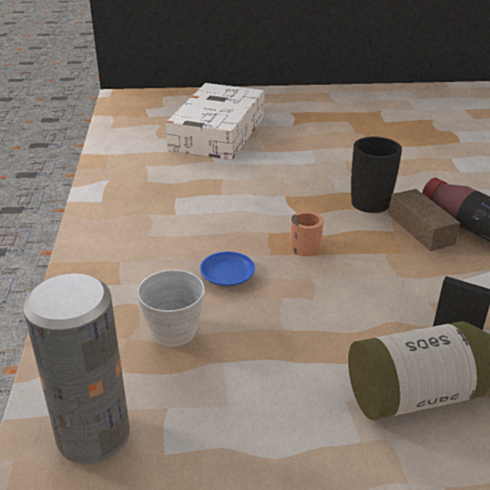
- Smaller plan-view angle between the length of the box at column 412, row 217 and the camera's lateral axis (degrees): 67
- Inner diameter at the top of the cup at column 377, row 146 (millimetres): 46
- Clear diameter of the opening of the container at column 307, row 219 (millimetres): 24
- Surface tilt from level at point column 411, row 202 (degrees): 1
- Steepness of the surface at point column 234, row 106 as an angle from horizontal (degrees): 0
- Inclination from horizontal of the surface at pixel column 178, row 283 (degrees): 81
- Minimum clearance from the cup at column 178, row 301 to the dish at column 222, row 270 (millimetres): 46
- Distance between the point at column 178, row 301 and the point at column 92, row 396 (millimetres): 172
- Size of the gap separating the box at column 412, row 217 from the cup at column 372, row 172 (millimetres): 6
